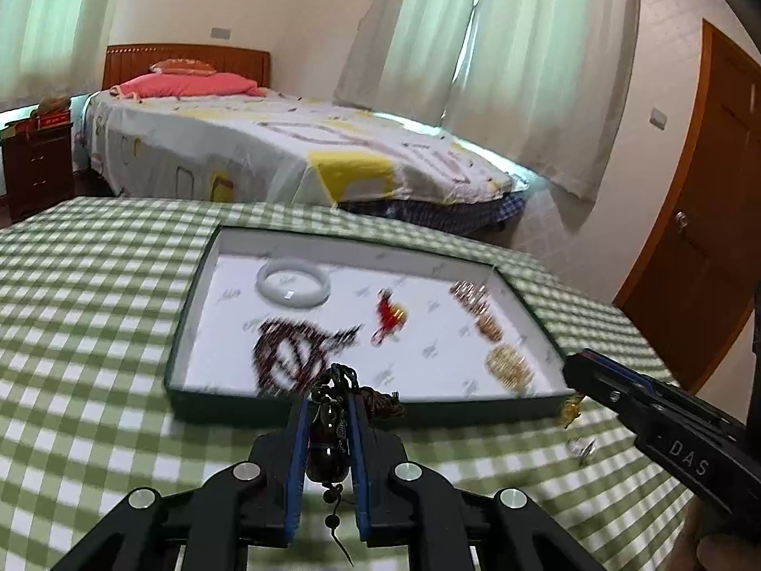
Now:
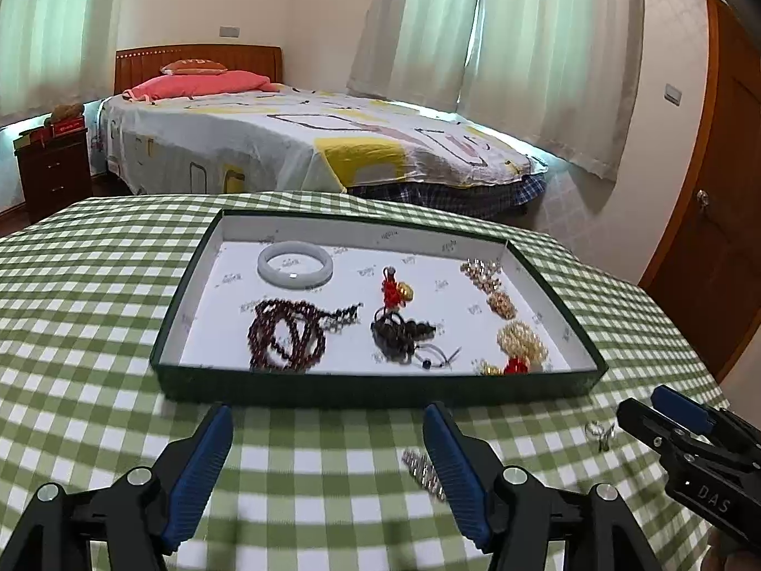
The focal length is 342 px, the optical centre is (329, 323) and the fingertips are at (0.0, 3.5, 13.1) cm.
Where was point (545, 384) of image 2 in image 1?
[531, 405]
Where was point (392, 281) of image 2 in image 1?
[388, 303]
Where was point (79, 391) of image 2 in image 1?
[81, 408]
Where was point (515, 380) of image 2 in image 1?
[504, 403]
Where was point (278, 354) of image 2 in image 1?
[284, 376]
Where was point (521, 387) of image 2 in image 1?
[510, 409]
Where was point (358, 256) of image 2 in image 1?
[352, 276]
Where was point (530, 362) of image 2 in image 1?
[516, 384]
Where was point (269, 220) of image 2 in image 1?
[267, 237]
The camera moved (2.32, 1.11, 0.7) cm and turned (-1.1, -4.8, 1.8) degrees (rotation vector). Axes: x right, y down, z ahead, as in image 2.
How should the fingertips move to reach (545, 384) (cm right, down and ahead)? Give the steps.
Match in image 1: (531, 405)
Lens distortion: too large to triangulate
Depth: about 20.5 cm
Right of the camera: about 15.4 cm
Down from the camera: about 4.4 cm
Offset = (right, down, depth) - fingertips = (15.4, 4.4, 20.5) - (0.0, 3.5, 13.1) = (15.4, 0.9, 7.4) cm
Between the fingers? no
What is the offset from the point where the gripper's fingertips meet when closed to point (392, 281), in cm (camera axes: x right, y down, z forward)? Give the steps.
Match in image 1: (388, 303)
Lens distortion: small
Without the rotation = (388, 303) rotated by (1.1, 4.8, -1.8) degrees = (417, 294)
Parallax in x = 417 - 392 = 25 px
Pixels from centre = 417 - 329 = 88 px
Depth = (focal length * move right - pixels from centre * move ahead) / parallax = (342 * 2.32 - 88 * 0.7) / 25 = (793.44 - 61.6) / 25 = 731.84 / 25 = 29.3 cm
Right of the camera: about 5.5 cm
Down from the camera: about -3.7 cm
Offset = (right, down, depth) - fingertips = (5.5, -3.7, 29.3) - (0.0, 3.5, 13.1) = (5.5, -7.2, 16.2) cm
Between the fingers? no
